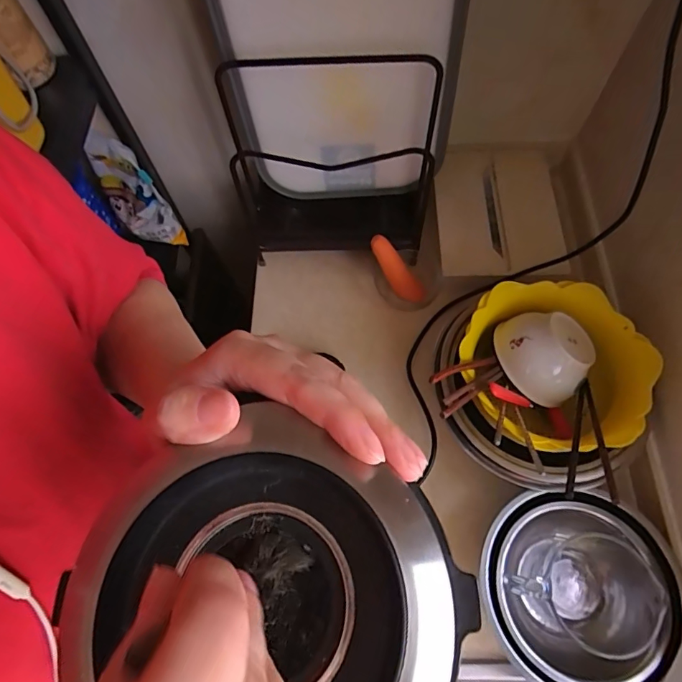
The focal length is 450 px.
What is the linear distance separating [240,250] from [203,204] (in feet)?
0.417

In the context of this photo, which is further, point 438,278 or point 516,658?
point 438,278

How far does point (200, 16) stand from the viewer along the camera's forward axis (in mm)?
588

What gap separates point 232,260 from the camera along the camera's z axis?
3.487 feet

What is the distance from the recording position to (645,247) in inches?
26.41

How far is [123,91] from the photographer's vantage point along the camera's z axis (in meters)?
0.776

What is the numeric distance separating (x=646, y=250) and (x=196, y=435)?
733 mm

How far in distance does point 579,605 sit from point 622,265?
1.594 ft

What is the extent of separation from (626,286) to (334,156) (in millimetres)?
492

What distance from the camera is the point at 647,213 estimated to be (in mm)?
645

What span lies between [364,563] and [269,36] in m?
0.538

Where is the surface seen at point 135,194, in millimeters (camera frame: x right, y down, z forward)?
(-375, -268, 823)

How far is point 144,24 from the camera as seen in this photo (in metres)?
0.641

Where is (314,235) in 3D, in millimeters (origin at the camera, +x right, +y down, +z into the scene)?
(-43, -167, 715)

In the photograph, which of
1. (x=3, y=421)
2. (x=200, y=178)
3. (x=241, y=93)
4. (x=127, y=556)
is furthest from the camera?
(x=200, y=178)

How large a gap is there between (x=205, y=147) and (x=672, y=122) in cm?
69.3

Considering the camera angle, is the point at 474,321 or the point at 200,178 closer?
the point at 474,321

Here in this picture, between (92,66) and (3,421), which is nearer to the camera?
(3,421)

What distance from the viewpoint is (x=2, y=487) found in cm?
23.9

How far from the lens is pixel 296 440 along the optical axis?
17.8 cm

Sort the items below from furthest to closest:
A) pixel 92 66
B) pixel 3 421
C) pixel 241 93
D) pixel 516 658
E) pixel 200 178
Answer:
pixel 200 178, pixel 92 66, pixel 241 93, pixel 516 658, pixel 3 421

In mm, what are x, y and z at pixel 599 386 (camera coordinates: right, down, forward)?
(316, 56, 556)

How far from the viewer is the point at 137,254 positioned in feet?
1.291
